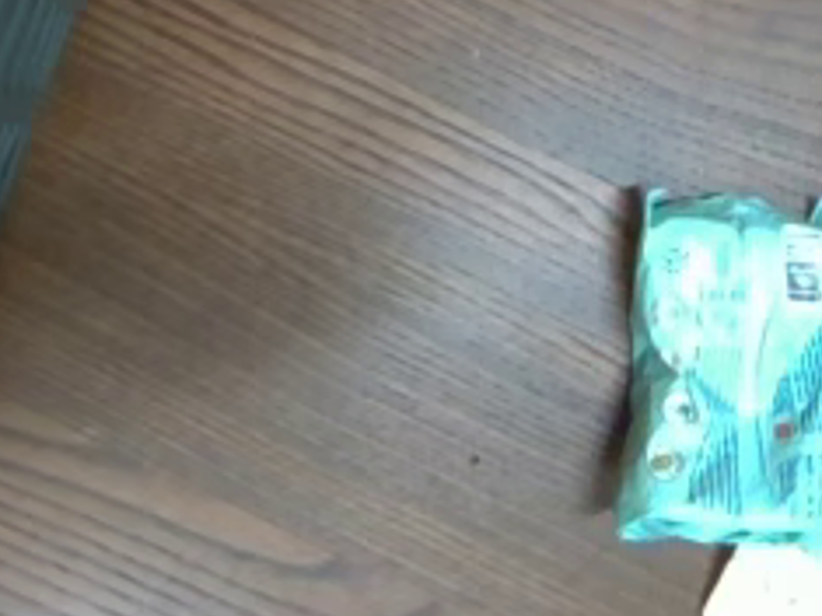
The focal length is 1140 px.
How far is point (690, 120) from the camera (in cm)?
41.3
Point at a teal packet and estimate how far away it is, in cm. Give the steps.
Location: (743, 264)
Opposite edges: (722, 543), (747, 198)
Size in pixels = sqrt((747 - 722)^2 + (543 - 198)^2) = 346 px
Actual size: about 11.7 cm
Distance from the camera = focal length * actual size / size in pixels = 1140 * 11.7 / 346 = 38.5 cm
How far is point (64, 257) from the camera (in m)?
0.404
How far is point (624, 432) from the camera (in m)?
0.411
